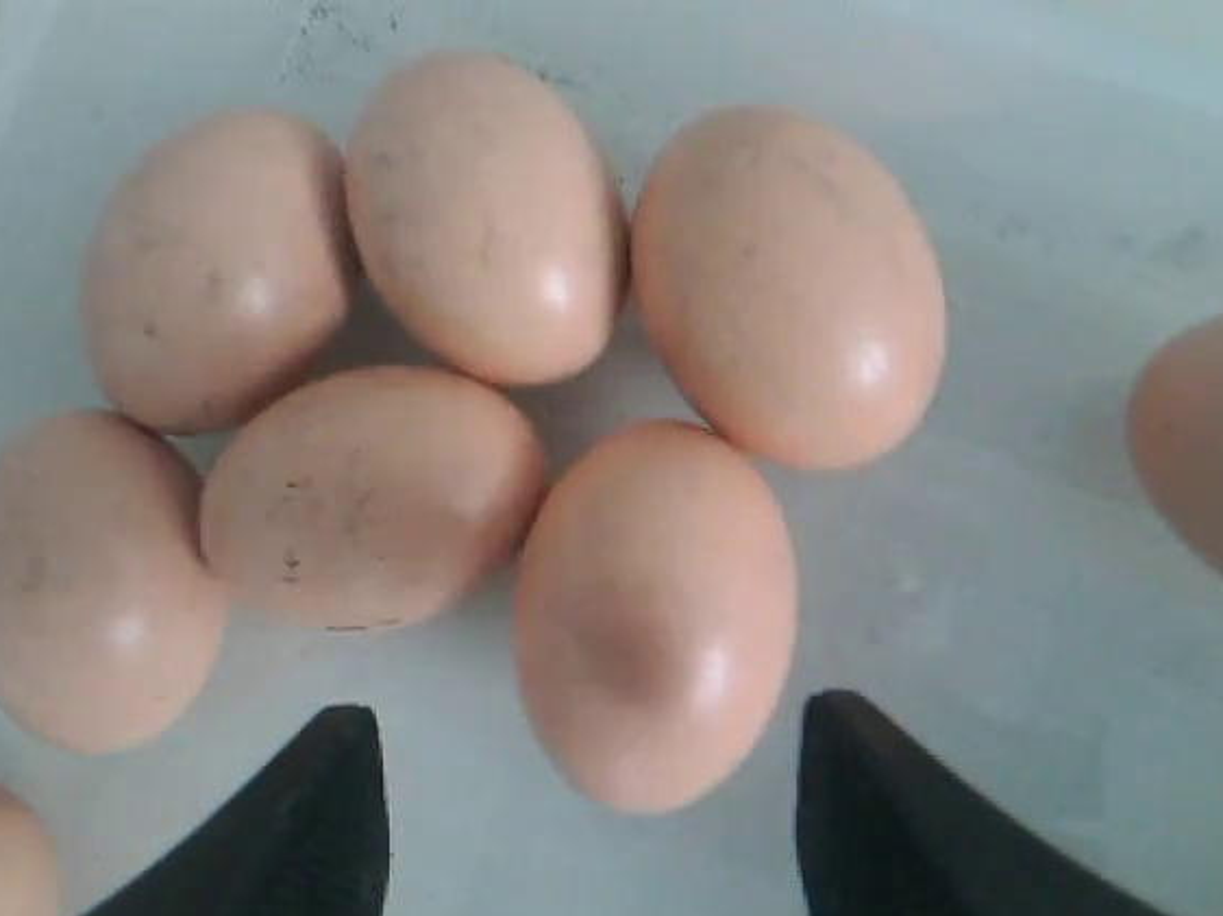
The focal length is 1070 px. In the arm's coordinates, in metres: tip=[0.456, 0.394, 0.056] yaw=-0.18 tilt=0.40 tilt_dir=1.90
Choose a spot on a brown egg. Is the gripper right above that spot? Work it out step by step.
Brown egg: at (784, 262)
Where the gripper would land: (619, 730)
Offset right in the picture ~ 0.020 m
Offset up in the picture ~ 0.064 m
Picture right, in the arm's axes = (cos(yaw), sin(yaw)) = (cos(-0.18), sin(-0.18)) = (0.984, -0.179)
Picture up, in the arm's axes = (-sin(yaw), cos(yaw)) = (0.179, 0.984)
Move = offset right * picture right + offset up * picture up = 0.020 * (0.984, -0.179) + 0.064 * (0.179, 0.984) = (0.031, 0.059) m
Target = tip + move = (0.456, 0.394) + (0.031, 0.059) = (0.487, 0.453) m
Length of the move = sqrt(0.031**2 + 0.059**2) = 0.067 m
Lined up (within 0.02 m)? 0.067 >= 0.02, so no
